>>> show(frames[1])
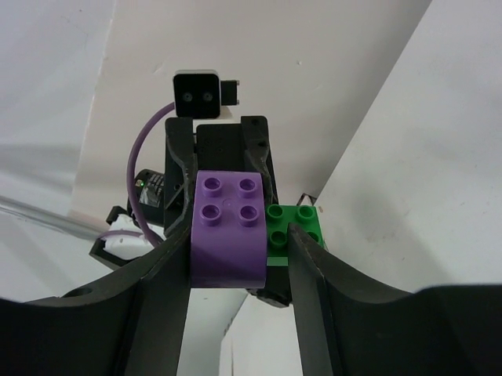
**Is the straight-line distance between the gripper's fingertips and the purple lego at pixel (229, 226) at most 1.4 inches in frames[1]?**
yes

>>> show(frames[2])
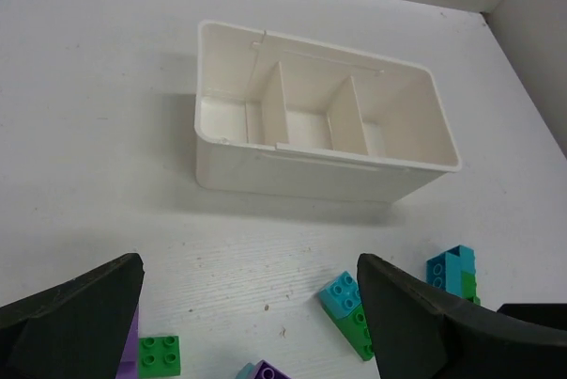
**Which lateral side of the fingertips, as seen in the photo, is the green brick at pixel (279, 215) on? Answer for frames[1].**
right

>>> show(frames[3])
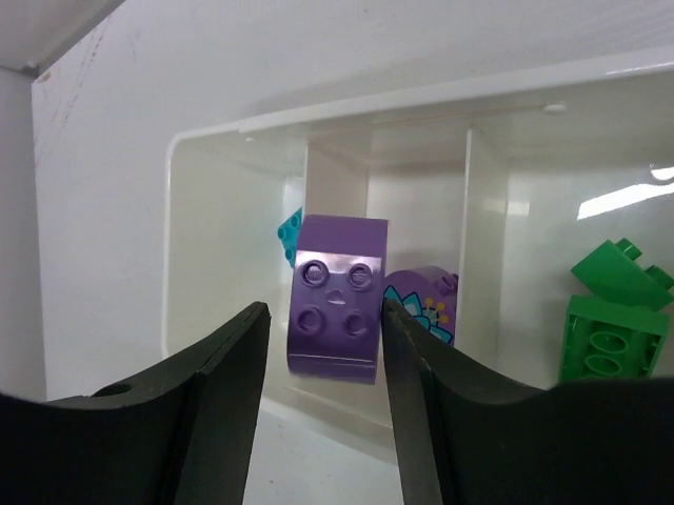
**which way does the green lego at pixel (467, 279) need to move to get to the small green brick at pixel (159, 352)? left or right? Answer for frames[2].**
left

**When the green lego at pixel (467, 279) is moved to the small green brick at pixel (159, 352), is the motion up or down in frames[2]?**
down

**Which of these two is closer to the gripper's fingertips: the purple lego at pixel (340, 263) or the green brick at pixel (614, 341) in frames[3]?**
the purple lego

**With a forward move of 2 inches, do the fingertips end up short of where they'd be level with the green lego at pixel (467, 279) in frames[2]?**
yes

